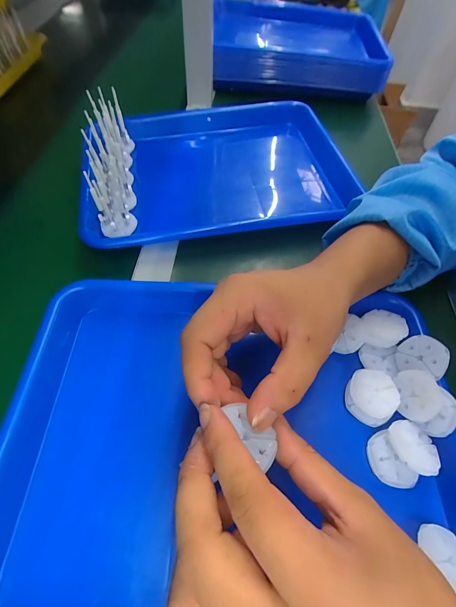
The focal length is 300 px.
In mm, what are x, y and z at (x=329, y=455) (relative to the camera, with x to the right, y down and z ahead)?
(84, 126, 248)

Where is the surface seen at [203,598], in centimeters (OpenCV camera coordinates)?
(-0.9, 11.2, 11.3)

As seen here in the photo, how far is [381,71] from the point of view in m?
0.485

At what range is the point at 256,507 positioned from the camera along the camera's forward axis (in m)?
0.116

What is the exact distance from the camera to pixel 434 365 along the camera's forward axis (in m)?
0.237

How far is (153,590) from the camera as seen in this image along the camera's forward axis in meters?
0.186

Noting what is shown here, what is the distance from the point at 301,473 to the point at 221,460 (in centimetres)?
5.1

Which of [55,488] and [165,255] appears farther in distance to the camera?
[165,255]

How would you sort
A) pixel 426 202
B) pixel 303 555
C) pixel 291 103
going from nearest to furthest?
pixel 303 555 → pixel 426 202 → pixel 291 103

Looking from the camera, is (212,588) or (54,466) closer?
(212,588)

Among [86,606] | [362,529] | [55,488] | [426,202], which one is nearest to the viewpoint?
[362,529]

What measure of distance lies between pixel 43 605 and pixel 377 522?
0.646 feet

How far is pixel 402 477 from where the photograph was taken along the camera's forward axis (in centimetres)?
21.5

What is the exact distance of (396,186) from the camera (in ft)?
0.916

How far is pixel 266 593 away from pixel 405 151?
88.21 inches

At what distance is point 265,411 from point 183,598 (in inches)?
3.17

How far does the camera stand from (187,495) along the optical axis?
13.2cm

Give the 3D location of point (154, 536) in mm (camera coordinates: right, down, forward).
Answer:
(-52, 165, 210)

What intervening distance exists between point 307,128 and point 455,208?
0.298 meters

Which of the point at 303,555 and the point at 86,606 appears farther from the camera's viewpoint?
the point at 86,606

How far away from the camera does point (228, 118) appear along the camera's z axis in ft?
1.456

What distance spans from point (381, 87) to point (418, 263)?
1.401 feet

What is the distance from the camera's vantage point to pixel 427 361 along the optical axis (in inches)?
9.48
